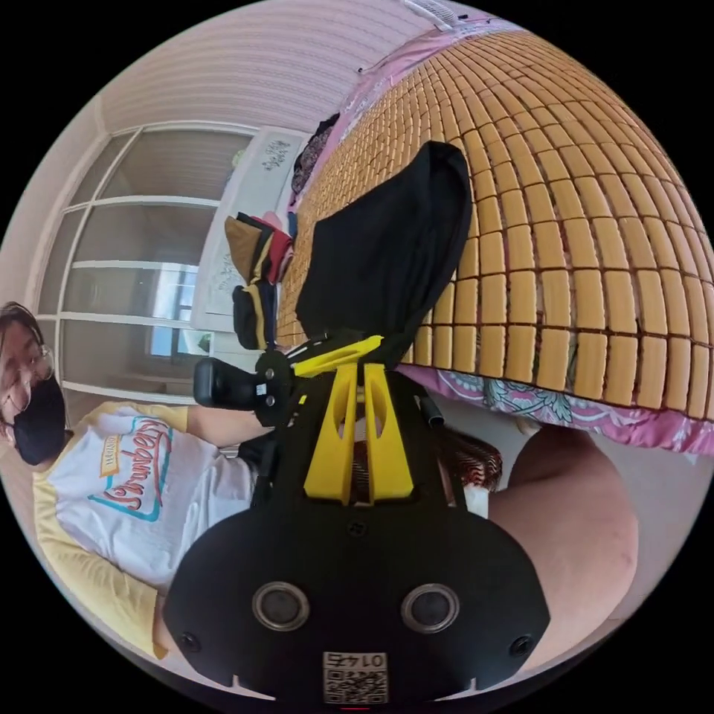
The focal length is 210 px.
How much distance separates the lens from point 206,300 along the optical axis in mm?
1116

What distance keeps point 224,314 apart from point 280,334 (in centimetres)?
60.9

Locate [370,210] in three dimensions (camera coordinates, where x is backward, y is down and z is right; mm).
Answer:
(-296, -258, 22)

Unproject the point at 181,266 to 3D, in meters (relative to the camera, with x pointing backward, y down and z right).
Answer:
(-1.072, -0.691, -1.259)

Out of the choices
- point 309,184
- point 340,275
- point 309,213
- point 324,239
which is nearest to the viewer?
point 340,275

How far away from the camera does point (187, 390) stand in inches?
49.09

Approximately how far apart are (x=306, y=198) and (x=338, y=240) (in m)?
0.74

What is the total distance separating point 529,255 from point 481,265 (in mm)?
42

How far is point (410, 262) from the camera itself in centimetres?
21.5

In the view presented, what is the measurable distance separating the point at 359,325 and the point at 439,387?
150mm

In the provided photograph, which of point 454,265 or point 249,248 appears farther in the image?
point 249,248

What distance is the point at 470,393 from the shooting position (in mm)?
186

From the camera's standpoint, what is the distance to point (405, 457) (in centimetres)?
6.6

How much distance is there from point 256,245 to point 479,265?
96.2 cm

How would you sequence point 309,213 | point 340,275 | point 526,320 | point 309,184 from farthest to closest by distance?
point 309,184 > point 309,213 > point 340,275 > point 526,320

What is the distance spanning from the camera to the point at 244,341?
3.080 ft

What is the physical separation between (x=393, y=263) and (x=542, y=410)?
226 mm

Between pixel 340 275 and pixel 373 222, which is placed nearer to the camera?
pixel 373 222

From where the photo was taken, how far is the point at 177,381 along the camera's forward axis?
3.961ft

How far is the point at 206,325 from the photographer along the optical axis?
1.14 meters

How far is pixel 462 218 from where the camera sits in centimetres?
14.9

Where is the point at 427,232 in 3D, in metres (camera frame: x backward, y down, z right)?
(-0.192, -0.141, 0.075)
